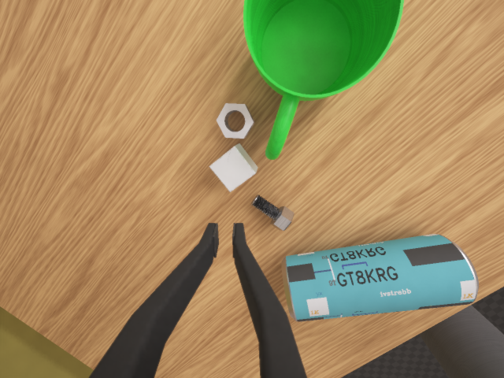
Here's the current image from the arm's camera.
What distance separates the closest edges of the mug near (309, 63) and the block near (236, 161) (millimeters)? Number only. 16
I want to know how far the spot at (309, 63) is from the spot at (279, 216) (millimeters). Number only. 119
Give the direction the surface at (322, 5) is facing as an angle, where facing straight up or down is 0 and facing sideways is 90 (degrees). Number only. 1
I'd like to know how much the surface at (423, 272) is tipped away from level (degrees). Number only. 37
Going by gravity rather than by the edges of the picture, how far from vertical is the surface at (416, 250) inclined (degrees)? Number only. 18
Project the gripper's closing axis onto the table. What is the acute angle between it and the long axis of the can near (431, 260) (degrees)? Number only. 14
